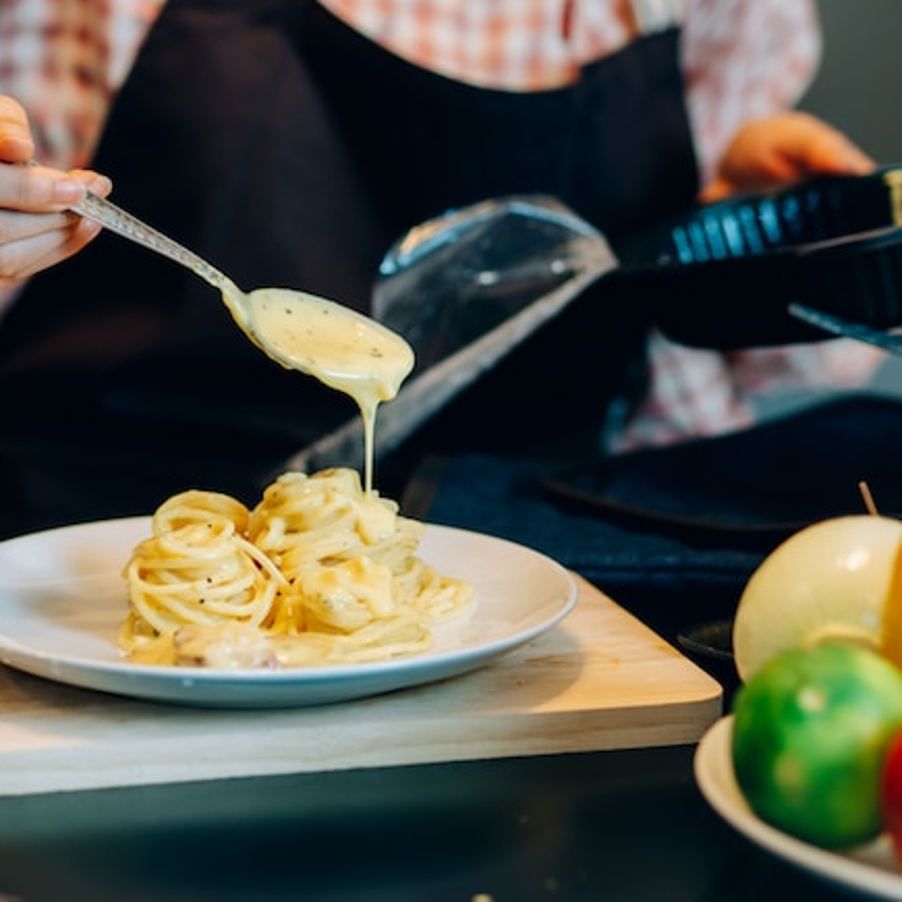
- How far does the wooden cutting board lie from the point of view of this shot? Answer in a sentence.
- Relative to the camera, the wooden cutting board sits at a depth of 0.885 metres.
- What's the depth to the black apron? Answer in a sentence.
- From where the picture was taken, the black apron is about 1.255 metres away.
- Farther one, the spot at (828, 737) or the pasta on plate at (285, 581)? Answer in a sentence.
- Checking the spot at (828, 737) against the pasta on plate at (285, 581), the farther from the camera turns out to be the pasta on plate at (285, 581).
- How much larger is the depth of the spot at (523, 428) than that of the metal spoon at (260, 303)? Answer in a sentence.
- From the camera, the spot at (523, 428) is more distant than the metal spoon at (260, 303) by 0.294 metres.
